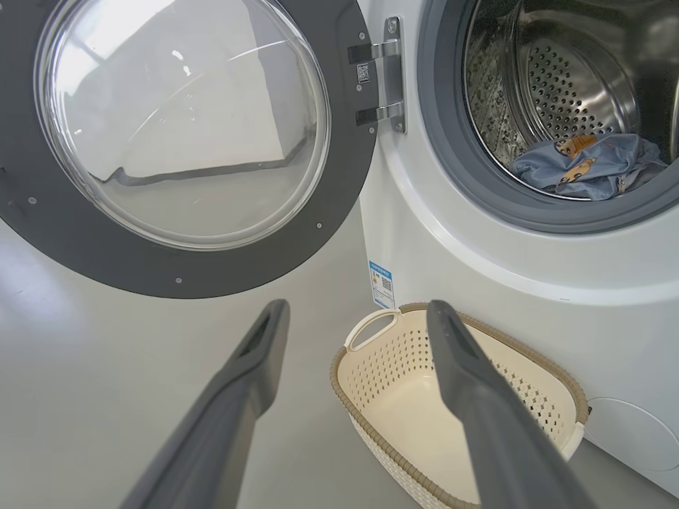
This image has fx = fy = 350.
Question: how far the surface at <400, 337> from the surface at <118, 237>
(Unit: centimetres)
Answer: The actual distance between the surface at <400, 337> and the surface at <118, 237> is close to 40.2cm.

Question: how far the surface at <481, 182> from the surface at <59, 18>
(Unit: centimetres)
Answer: The actual distance between the surface at <481, 182> and the surface at <59, 18> is close to 44.9cm.

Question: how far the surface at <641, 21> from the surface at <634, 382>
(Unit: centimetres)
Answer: The actual distance between the surface at <641, 21> and the surface at <634, 382> is close to 51.9cm.

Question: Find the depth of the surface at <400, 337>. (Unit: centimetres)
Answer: The surface at <400, 337> sits 53.9cm from the camera.

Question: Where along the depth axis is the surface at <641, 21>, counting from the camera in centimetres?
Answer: Along the camera's viewing axis, the surface at <641, 21> is 48.1cm out.

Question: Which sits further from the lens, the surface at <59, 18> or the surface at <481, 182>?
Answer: Ranking the surface at <481, 182> and the surface at <59, 18> by depth, the farther comes out as the surface at <481, 182>.

